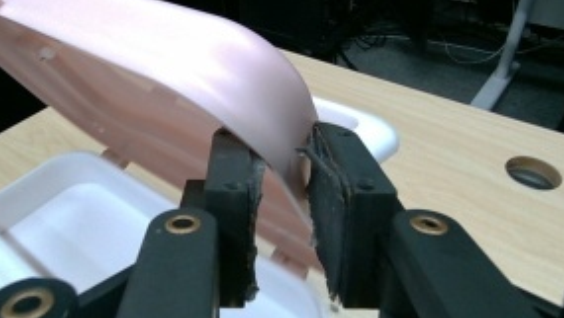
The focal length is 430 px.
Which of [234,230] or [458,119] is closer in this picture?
[234,230]

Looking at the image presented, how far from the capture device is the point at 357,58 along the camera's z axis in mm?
1934

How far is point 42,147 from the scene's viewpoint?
49.5 centimetres

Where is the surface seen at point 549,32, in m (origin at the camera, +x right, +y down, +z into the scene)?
(1.071, -0.514, 1.791)

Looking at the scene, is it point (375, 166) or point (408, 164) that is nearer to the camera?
point (375, 166)

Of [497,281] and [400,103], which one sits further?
[400,103]

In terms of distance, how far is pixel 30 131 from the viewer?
520 mm

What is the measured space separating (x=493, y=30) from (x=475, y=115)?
171.8cm

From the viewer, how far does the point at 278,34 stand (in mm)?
1702

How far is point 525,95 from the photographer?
5.536ft

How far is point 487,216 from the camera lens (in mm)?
416

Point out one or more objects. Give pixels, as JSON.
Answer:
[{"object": "lid", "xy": [121, 72]}]

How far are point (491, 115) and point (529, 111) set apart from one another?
1267 millimetres

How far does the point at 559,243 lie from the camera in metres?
0.393

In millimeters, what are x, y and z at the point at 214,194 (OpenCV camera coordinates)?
(-12, 6, 75)

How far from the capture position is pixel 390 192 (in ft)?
0.250

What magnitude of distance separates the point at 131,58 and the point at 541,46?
82.96 inches

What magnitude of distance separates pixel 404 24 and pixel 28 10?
1.874m
